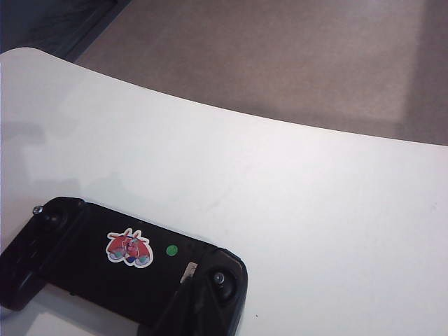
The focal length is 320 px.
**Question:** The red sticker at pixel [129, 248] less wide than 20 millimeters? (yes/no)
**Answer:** No.

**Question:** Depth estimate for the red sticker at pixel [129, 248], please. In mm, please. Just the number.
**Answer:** 278

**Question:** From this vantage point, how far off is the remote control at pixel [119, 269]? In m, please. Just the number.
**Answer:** 0.267

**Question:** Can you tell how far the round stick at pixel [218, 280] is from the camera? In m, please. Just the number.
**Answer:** 0.243

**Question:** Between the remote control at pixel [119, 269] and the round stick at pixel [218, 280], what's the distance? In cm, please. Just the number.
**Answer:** 8.7

